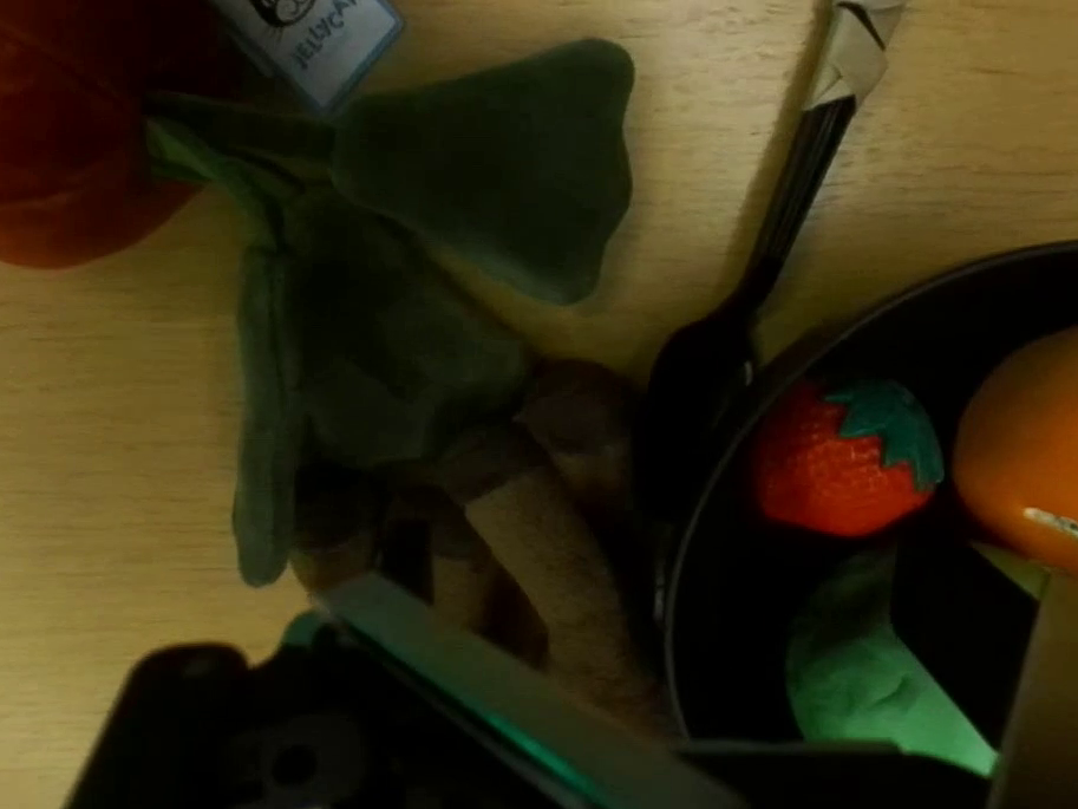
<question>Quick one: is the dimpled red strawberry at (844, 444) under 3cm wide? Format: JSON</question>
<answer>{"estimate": false}</answer>
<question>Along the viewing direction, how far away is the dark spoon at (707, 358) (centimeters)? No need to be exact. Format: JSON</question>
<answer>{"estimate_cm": 24}</answer>
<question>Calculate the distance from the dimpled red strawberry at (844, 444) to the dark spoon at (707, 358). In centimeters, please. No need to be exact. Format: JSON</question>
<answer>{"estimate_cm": 5}</answer>
